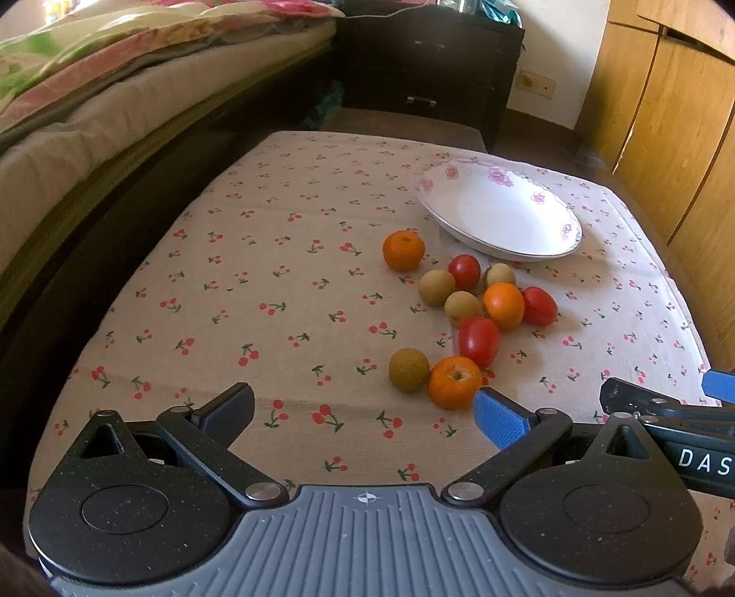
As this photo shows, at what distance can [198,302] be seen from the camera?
237 mm

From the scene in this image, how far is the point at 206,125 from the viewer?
13.46 inches

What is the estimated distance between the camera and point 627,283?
0.31 metres

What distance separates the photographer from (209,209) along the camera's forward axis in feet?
1.02

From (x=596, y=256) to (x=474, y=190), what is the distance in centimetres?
16.5

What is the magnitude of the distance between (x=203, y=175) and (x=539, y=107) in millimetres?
1461

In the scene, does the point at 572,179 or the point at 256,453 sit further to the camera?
the point at 572,179

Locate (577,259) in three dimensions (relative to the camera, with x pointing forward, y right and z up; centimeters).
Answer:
(32.2, 22.9, 5.6)

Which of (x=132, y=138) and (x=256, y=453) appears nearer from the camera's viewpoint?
(x=256, y=453)

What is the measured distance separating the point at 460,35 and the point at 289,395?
108.4 cm

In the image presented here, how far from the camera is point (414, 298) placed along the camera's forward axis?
26.5 cm

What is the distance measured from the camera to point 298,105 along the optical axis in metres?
0.66

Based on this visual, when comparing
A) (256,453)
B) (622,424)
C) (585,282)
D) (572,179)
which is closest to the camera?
(622,424)

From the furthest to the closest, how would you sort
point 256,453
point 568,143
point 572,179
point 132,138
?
point 568,143, point 572,179, point 132,138, point 256,453

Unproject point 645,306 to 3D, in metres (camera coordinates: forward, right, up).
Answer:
(0.285, 0.303, 0.006)

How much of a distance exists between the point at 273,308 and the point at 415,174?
0.894 feet

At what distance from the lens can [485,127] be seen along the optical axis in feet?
3.21

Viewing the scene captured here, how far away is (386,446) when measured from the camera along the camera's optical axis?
0.19 metres

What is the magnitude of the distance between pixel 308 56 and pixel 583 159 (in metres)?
1.17

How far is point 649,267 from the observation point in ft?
1.05

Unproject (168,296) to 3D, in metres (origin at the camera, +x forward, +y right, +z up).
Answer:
(0.236, -0.154, 0.011)

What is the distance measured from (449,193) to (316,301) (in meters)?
0.21
